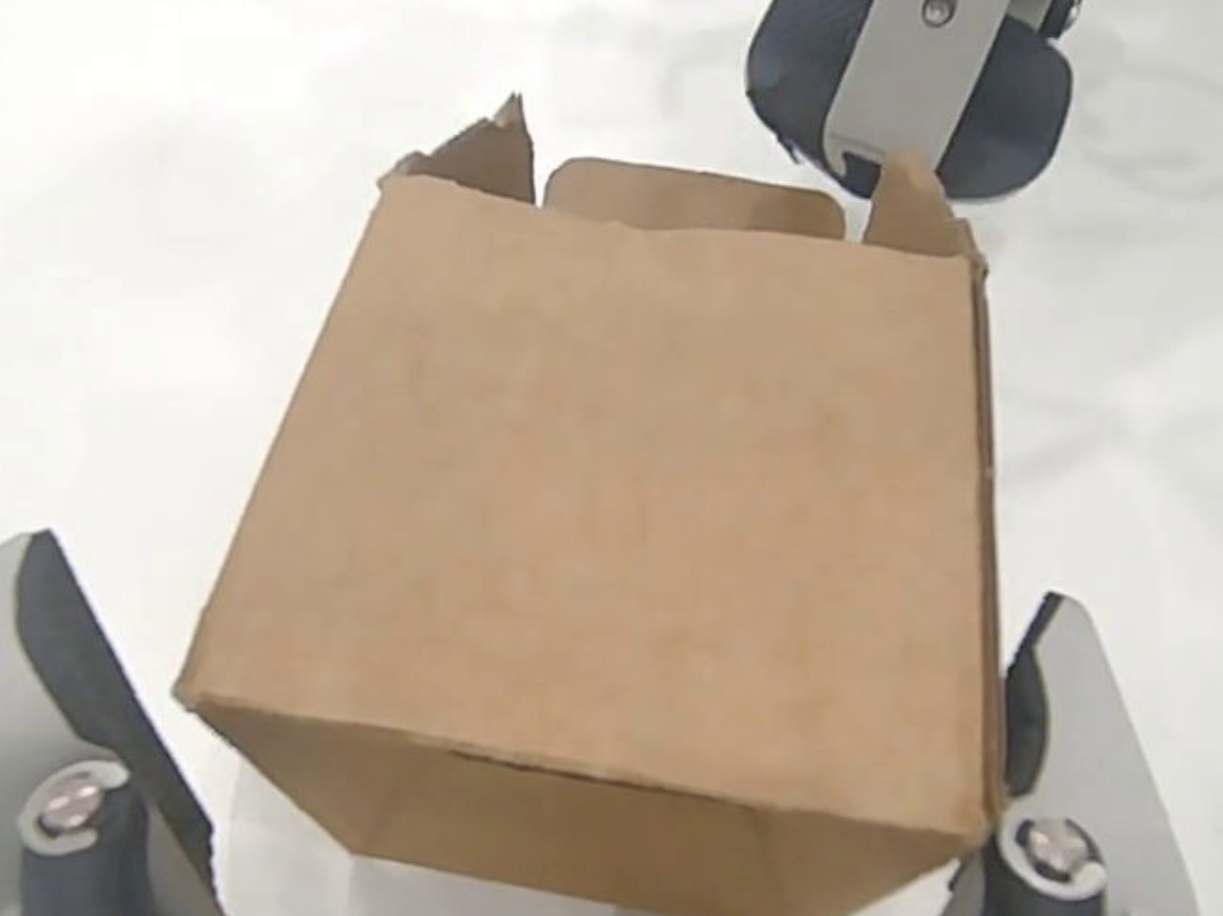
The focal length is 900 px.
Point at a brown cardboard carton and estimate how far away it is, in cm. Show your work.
Pixel: (609, 577)
Opposite edges: (268, 455), (991, 569)
Size in pixels = √((991 − 268)² + (569 − 455)²) = 732 px
Real size ≈ 8.3 cm
Depth = focal length × real size ÷ size in pixels = 900 × 8.3 ÷ 732 = 10.2 cm
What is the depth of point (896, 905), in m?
0.158
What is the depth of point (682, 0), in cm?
29.2
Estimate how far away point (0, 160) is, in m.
0.255
